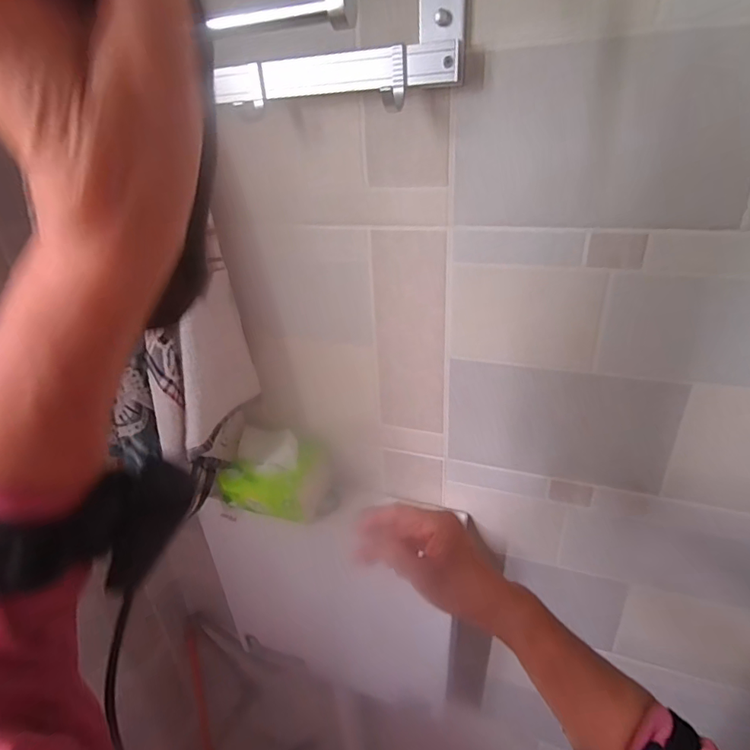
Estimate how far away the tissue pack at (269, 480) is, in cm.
66.4
